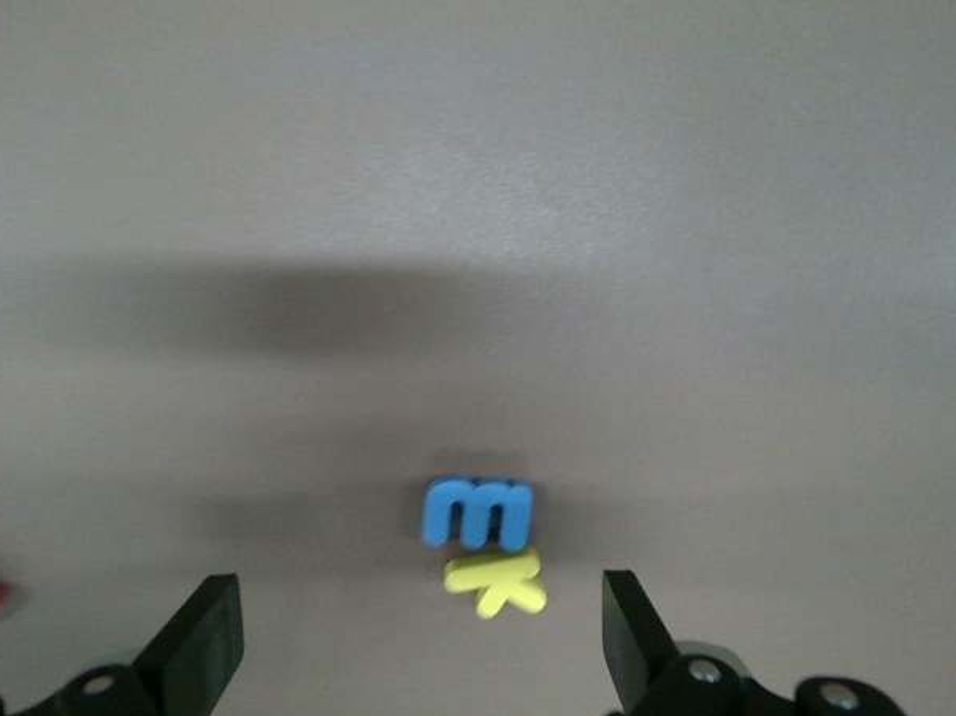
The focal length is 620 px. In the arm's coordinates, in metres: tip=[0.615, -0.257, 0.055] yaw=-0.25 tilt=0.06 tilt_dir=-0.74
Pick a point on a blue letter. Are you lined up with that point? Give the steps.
Blue letter: pixel (476, 515)
Spot straight below the gripper: (423, 511)
Offset right in the image ≈ 0.018 m
Offset up in the image ≈ -0.003 m
Image right, in the arm's axes = (cos(yaw), sin(yaw)) = (cos(-0.25), sin(-0.25)) = (0.969, -0.247)
Image up, in the arm's axes = (-sin(yaw), cos(yaw)) = (0.247, 0.969)
Move = offset right * image right + offset up * image up = 0.018 * (0.969, -0.247) + (-0.003) * (0.247, 0.969) = (0.017, -0.007) m
Target = tip + move = (0.615, -0.257) + (0.017, -0.007) = (0.632, -0.264) m
Length of the move = sqrt(0.017^2 + (-0.007)^2) = 0.018 m
Lined up (within 0.02 m)? 0.018 < 0.02, so yes
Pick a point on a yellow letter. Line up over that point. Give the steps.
Yellow letter: pixel (495, 580)
Spot straight below the gripper: (423, 511)
Offset right in the image ≈ 0.025 m
Offset up in the image ≈ -0.027 m
Image right, in the arm's axes = (cos(yaw), sin(yaw)) = (cos(-0.25), sin(-0.25)) = (0.969, -0.247)
Image up, in the arm's axes = (-sin(yaw), cos(yaw)) = (0.247, 0.969)
Move = offset right * image right + offset up * image up = 0.025 * (0.969, -0.247) + (-0.027) * (0.247, 0.969) = (0.018, -0.032) m
Target = tip + move = (0.615, -0.257) + (0.018, -0.032) = (0.633, -0.289) m
Length of the move = sqrt(0.018^2 + (-0.032)^2) = 0.037 m
Lined up before moving (within 0.02 m)? 0.037 >= 0.02, so no
